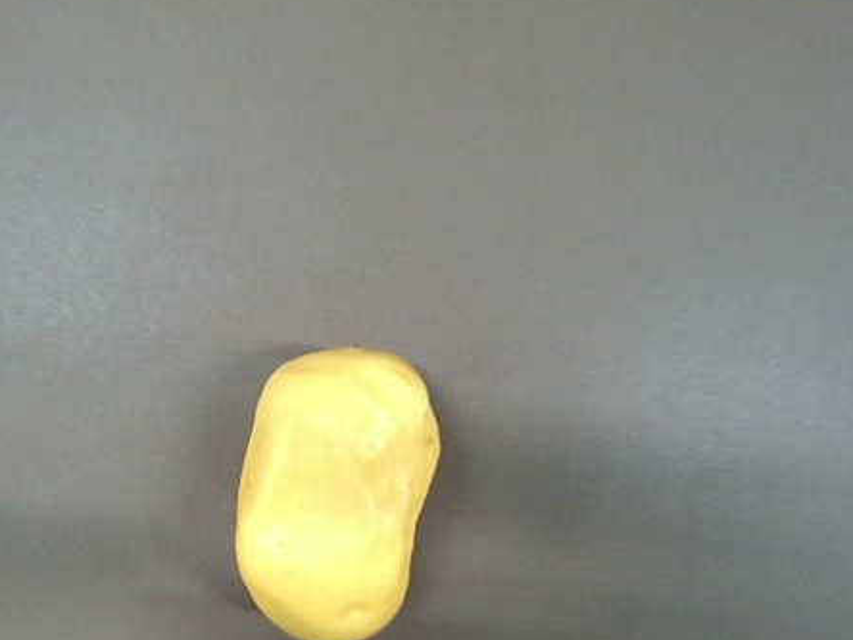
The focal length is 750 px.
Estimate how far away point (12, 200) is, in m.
0.243
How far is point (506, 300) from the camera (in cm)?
25.0
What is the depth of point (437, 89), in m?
0.245
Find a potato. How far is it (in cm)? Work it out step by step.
Position in the image: (337, 496)
Edge pixels: (299, 639), (367, 351)
Size in pixels = sqrt((367 - 299)^2 + (639 - 351)^2) = 296 px
Physical size ≈ 8.5 cm
Distance from the camera = focal length * physical size / size in pixels = 750 * 8.5 / 296 = 21.5 cm
